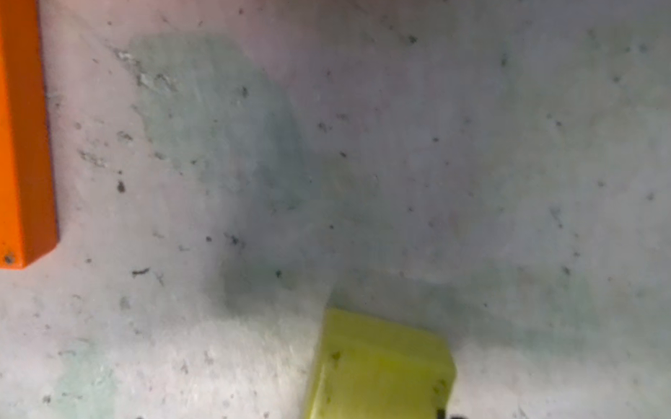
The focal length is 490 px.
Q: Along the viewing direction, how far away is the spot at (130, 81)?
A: About 10.9 cm
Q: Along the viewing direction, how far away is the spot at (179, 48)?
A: About 10.7 cm
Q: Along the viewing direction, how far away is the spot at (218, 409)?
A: About 13.1 cm
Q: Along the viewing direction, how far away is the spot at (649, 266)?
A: About 11.7 cm
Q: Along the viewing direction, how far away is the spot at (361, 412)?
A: About 11.2 cm
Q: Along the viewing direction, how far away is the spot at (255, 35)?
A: About 10.6 cm
